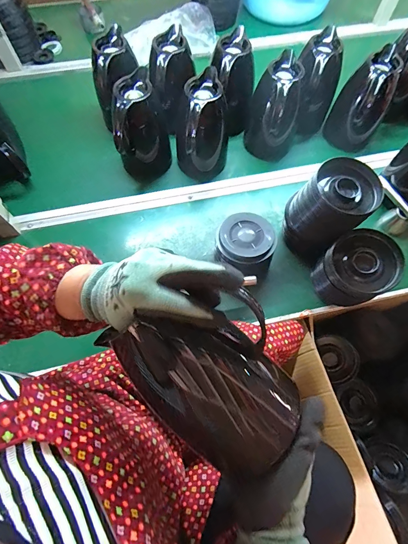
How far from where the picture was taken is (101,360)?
51.9cm

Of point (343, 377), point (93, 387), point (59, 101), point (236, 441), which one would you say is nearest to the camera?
point (236, 441)

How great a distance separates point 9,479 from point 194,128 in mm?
613

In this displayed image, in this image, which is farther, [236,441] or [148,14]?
[148,14]

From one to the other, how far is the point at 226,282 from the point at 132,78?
575 mm

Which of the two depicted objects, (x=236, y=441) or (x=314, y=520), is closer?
(x=236, y=441)

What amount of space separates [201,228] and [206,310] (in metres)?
0.471

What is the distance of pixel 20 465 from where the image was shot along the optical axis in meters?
0.235

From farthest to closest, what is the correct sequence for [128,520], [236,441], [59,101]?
[59,101] → [236,441] → [128,520]

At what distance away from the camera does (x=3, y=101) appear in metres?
0.846

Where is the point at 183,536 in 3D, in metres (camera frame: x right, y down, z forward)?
(-0.026, 0.341, 0.395)

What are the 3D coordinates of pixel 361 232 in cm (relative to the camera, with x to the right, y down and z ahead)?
(29.6, -7.5, 57.6)

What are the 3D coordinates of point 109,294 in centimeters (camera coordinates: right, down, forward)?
(-8.8, 2.1, 28.5)

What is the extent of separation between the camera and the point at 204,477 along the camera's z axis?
46.0 centimetres

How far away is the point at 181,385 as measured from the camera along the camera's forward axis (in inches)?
13.52

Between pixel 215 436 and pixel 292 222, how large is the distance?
17.90 inches

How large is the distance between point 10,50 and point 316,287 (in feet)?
3.421

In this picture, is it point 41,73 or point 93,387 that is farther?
point 41,73

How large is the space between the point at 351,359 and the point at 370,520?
30.8 centimetres

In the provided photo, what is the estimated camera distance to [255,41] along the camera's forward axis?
99.1cm

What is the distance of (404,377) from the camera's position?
30.65 inches

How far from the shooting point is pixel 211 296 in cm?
27.6

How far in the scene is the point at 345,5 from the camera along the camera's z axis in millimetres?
1045
